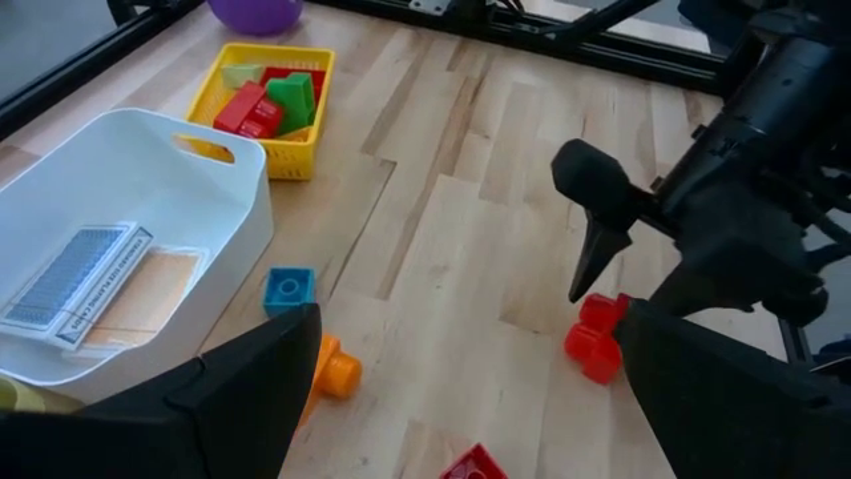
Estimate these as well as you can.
| the small blue block at 287,281 L-R distance from jaws | 115 mm to the left |
| hand lateral shift for the white tray at 116,177 | 265 mm to the left |
| the white tray at 116,177 distance along gripper axis | 245 mm |
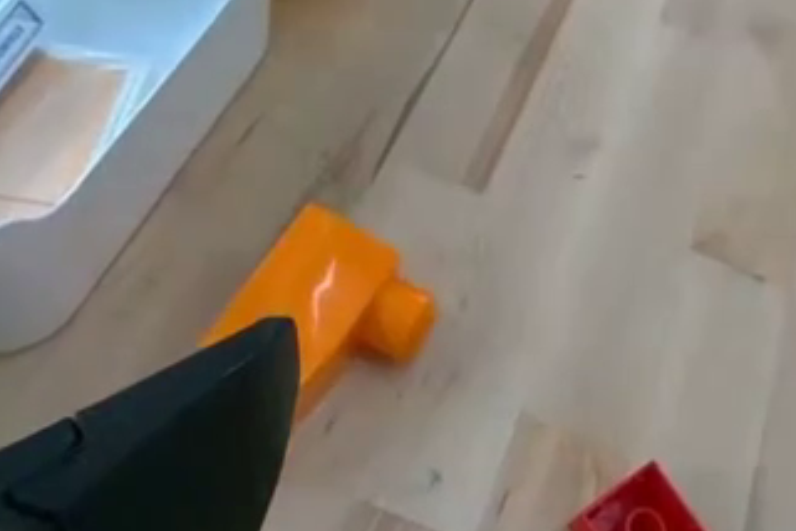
| the orange block at 326,284 L-R distance from jaws | 69 mm to the left |
| the orange block at 326,284 distance along gripper axis | 146 mm |
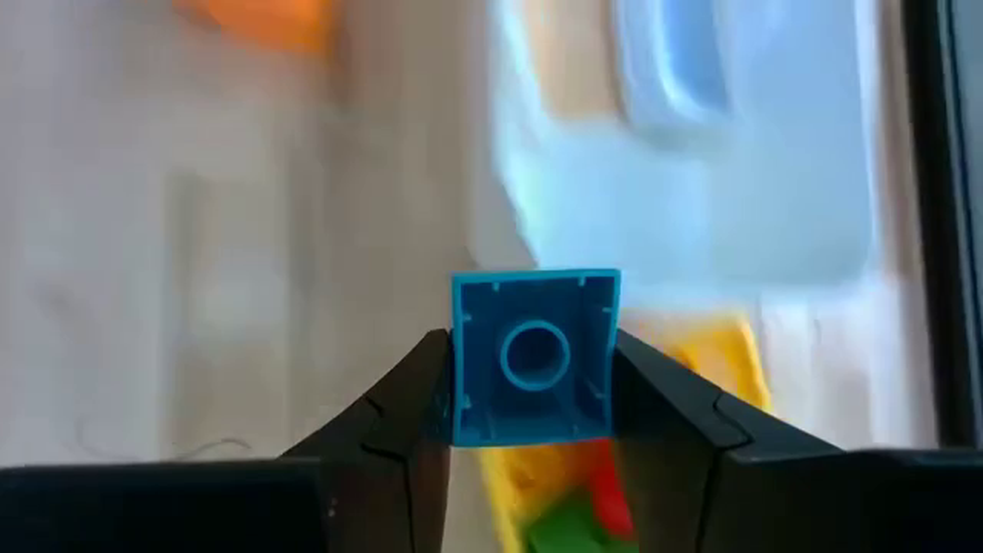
| the blue block at 533,315 L-R distance from jaws | 2 mm to the left |
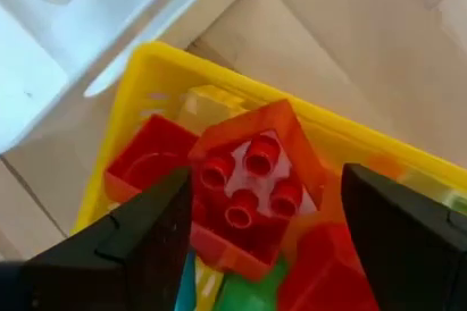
| the red block at 155,153 L-R distance from jaws | 40 mm to the left |
